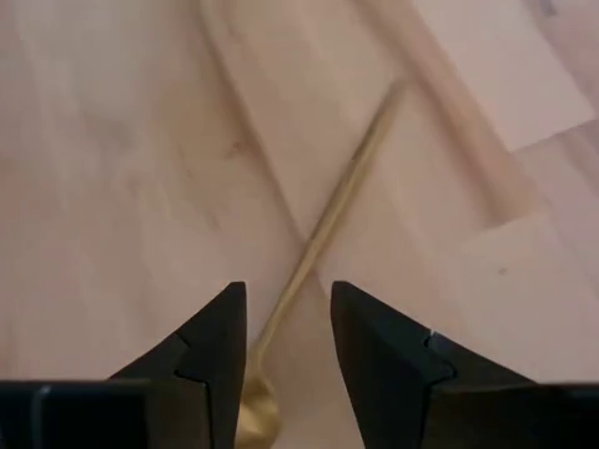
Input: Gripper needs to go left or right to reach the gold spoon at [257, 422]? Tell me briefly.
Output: To line up with the gold spoon at [257, 422], the gripper must shift left.
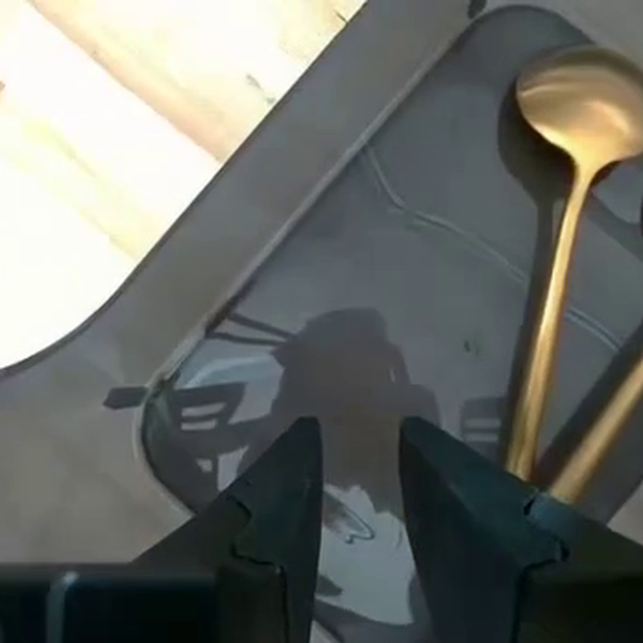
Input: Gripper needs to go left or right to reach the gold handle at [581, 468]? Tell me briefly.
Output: To line up with the gold handle at [581, 468], the gripper must shift right.
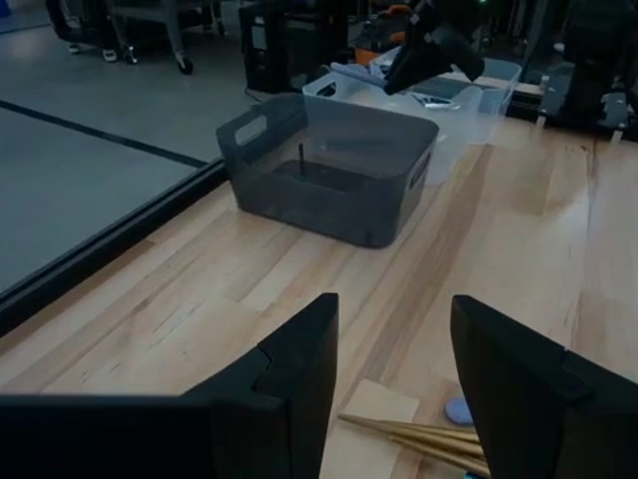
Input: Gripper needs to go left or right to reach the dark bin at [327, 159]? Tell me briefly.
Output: To line up with the dark bin at [327, 159], the gripper must shift left.
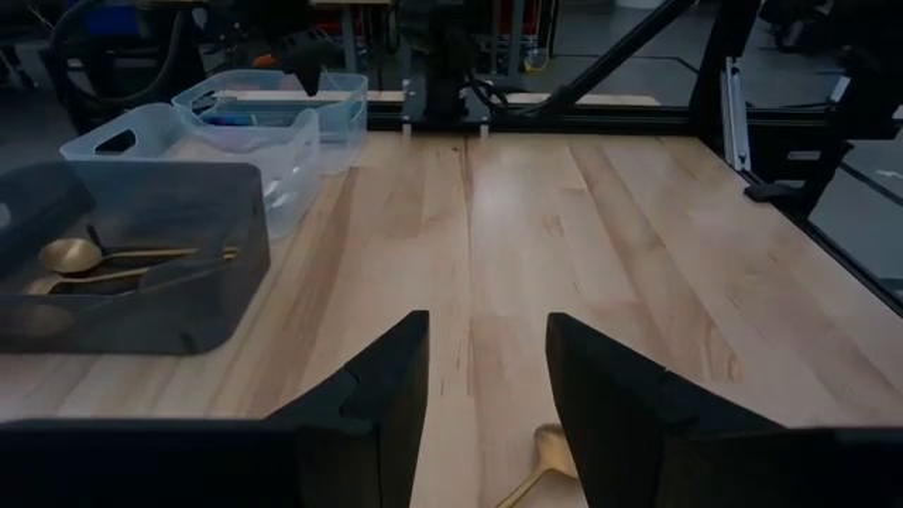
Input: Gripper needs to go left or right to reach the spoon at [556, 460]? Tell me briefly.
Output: To line up with the spoon at [556, 460], the gripper must shift right.
